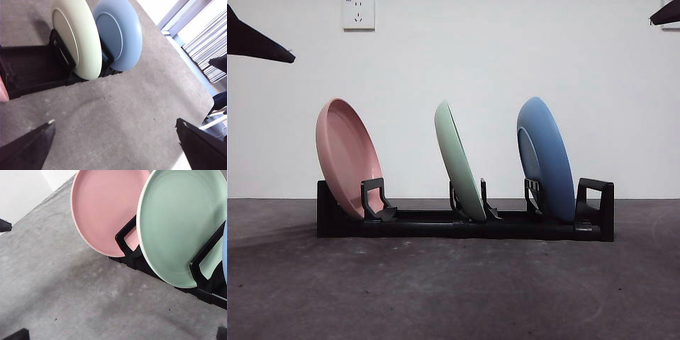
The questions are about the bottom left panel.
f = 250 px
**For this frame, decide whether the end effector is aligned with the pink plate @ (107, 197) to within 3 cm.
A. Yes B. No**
B

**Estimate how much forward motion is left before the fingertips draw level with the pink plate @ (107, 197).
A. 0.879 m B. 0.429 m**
B

